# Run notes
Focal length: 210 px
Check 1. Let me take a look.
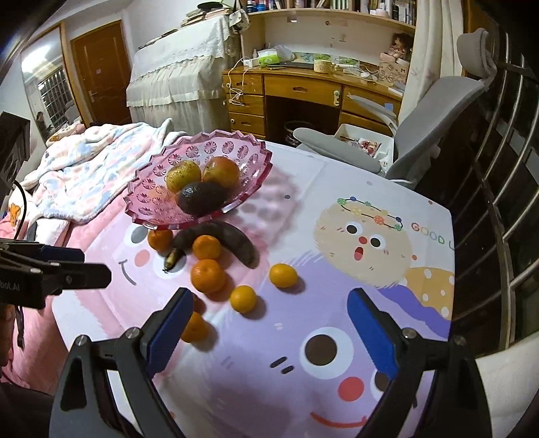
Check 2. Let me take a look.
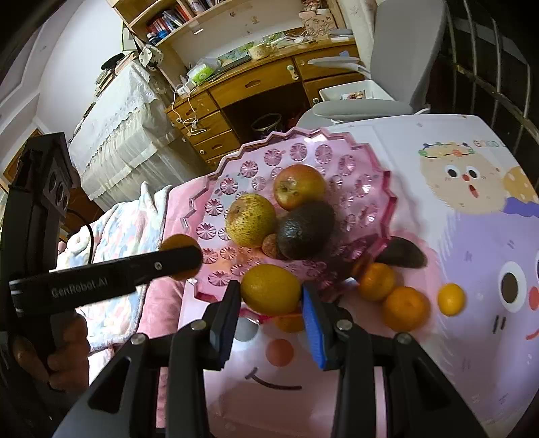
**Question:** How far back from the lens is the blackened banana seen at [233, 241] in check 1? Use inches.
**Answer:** 11.3

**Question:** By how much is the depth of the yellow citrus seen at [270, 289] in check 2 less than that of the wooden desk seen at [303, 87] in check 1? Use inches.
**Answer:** 32.8

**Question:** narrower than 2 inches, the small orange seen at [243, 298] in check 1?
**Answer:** Yes

